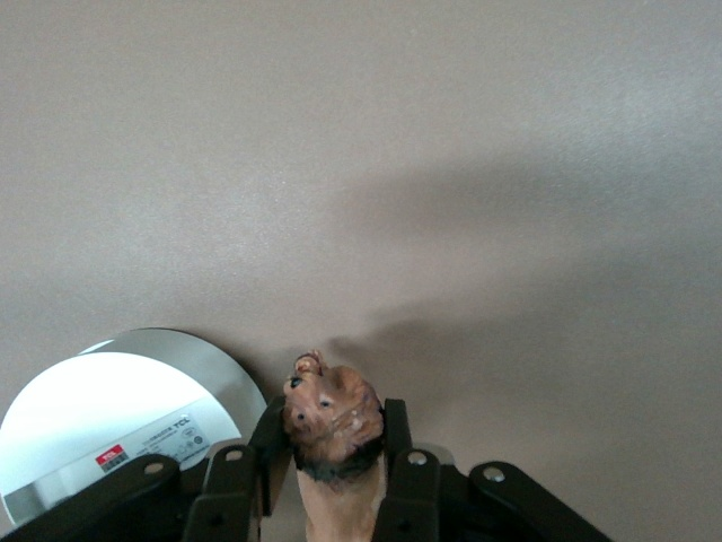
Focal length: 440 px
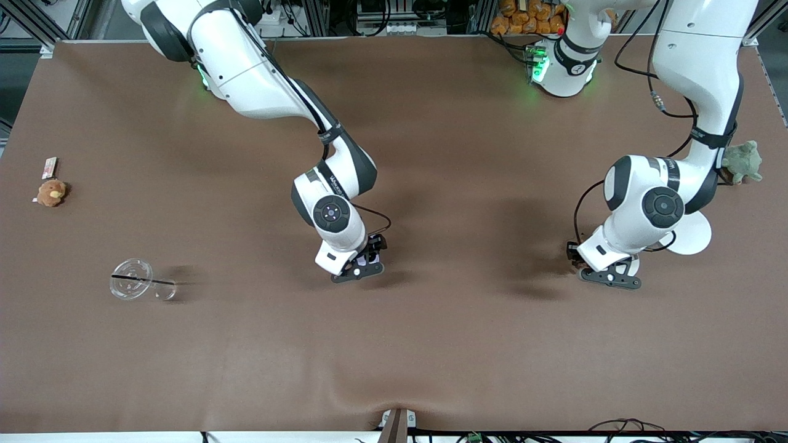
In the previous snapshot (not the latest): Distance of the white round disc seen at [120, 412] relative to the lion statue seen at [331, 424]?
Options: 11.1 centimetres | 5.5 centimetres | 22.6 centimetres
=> 11.1 centimetres
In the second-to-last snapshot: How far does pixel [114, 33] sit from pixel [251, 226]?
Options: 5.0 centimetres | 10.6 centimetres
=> 10.6 centimetres
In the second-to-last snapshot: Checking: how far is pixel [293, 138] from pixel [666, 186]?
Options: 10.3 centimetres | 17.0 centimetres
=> 17.0 centimetres
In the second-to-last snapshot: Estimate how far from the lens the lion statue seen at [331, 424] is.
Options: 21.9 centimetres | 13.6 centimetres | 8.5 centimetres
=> 13.6 centimetres
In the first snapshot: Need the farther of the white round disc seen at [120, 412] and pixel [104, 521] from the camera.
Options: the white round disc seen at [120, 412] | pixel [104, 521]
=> the white round disc seen at [120, 412]
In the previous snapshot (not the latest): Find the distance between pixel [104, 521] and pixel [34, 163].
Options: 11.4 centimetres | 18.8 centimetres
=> 18.8 centimetres
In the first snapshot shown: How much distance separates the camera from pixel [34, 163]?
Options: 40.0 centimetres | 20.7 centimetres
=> 20.7 centimetres
